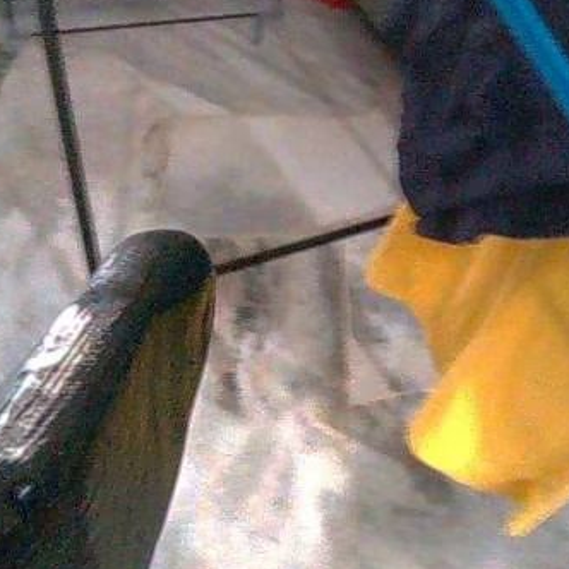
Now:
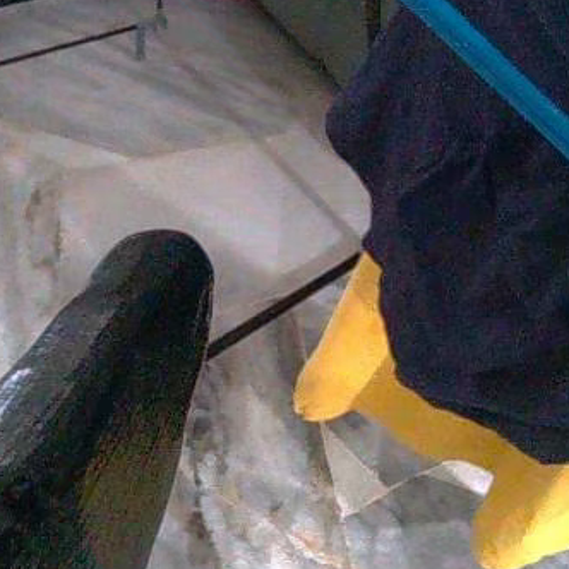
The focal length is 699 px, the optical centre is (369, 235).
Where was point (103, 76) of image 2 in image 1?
[224, 51]
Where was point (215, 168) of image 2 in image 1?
[299, 131]
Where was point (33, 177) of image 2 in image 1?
[154, 114]
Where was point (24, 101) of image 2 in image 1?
[159, 59]
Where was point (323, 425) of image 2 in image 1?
[350, 335]
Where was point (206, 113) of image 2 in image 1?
[301, 91]
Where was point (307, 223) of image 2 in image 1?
[368, 185]
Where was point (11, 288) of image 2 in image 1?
[122, 187]
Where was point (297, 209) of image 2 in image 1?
[361, 173]
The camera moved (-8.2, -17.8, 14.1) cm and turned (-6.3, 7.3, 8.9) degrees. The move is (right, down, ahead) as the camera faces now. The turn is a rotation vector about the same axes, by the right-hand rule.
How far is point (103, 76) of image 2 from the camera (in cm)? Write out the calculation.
In image 1: (224, 51)
Lens distortion: small
With the camera's turn undone = (224, 51) rotated by (6.3, -7.3, -8.9) degrees = (86, -9)
Shift in y = -9 − 76 = -85 px
Pixels from centre = -9 − 235 = -244 px
Depth = (focal length × move down − pixels from centre × move ahead) ÷ shift = (699 × (-17.8) − (-244) × 14.1) ÷ (-85) = (-12442.2 − (-3440.4)) ÷ (-85) = -9001.8 ÷ (-85) = 105.9 cm
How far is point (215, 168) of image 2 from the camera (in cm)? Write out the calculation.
In image 1: (299, 131)
Lens distortion: small
With the camera's turn undone = (299, 131) rotated by (6.3, -7.3, -8.9) degrees = (183, 68)
Shift in y = 68 − 168 = -100 px
Pixels from centre = 68 − 235 = -167 px
Depth = (focal length × move down − pixels from centre × move ahead) ÷ shift = (699 × (-17.8) − (-167) × 14.1) ÷ (-100) = (-12442.2 − (-2354.7)) ÷ (-100) = -10087.5 ÷ (-100) = 100.9 cm
